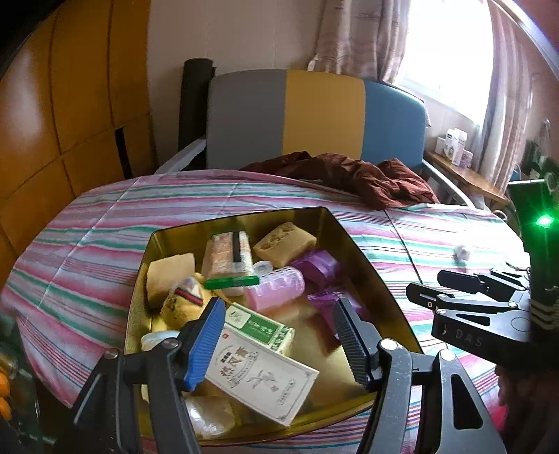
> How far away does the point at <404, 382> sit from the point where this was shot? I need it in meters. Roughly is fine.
about 0.05m
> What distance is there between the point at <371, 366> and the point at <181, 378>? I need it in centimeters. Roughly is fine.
about 7cm
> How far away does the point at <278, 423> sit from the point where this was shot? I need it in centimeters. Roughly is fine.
about 11cm
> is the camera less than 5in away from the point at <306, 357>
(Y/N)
N
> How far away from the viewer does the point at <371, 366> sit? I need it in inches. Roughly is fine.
about 3in
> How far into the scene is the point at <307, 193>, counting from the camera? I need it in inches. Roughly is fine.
about 18in
